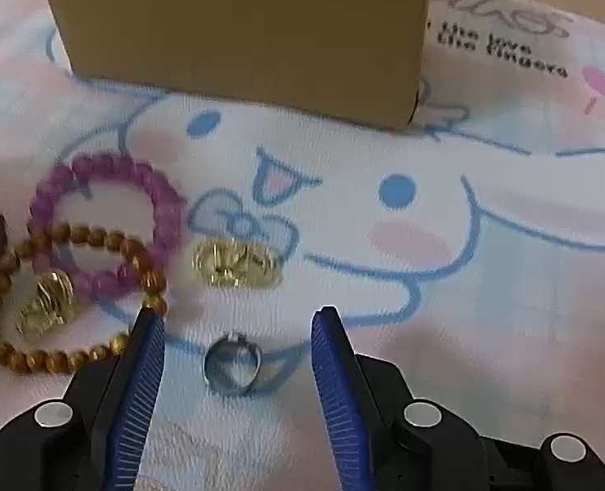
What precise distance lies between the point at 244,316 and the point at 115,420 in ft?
0.294

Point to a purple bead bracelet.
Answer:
(108, 223)

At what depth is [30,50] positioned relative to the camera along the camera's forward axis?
0.256 m

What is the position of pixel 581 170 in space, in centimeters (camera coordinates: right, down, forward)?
(13.3, -3.2, 20.9)

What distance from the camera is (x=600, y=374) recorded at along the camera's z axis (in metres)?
0.153

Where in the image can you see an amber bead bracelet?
[75, 305]

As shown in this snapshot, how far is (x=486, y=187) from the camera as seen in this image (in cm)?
20.1

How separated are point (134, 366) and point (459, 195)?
5.93 inches

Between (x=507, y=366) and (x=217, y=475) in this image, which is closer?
(x=217, y=475)

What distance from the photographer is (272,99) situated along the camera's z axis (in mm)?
216

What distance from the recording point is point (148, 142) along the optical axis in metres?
0.211

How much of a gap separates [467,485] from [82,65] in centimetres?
24.8

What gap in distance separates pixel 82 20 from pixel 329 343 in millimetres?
190

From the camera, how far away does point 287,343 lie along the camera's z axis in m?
0.159

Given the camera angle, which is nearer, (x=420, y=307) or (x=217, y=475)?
(x=217, y=475)

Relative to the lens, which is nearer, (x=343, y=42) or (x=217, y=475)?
(x=217, y=475)

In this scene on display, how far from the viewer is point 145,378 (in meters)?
0.093

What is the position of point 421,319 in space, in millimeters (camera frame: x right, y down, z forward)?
(40, 25, 166)

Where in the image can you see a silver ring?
[232, 362]

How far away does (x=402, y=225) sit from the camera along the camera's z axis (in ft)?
0.619
